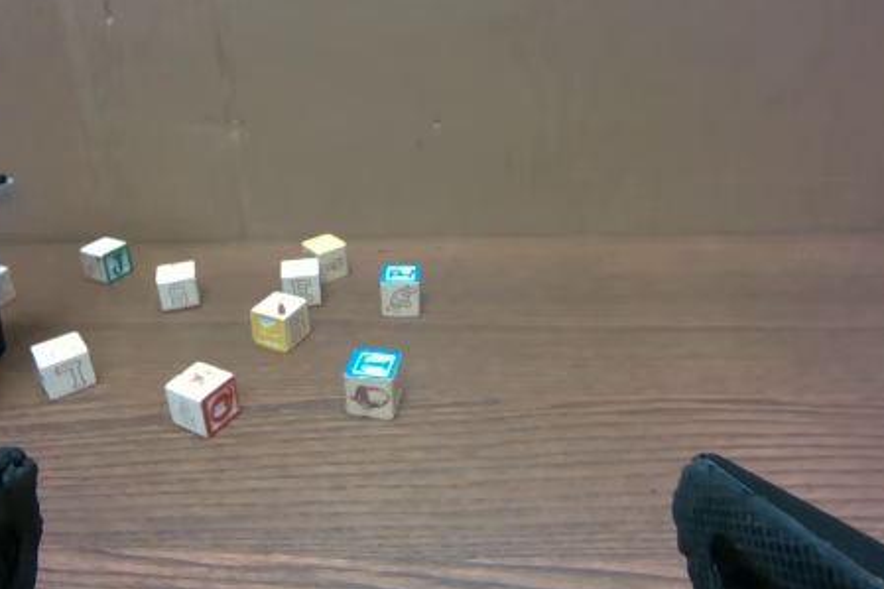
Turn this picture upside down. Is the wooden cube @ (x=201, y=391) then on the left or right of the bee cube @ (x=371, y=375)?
Right
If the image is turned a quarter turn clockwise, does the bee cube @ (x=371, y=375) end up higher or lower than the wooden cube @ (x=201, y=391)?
Lower
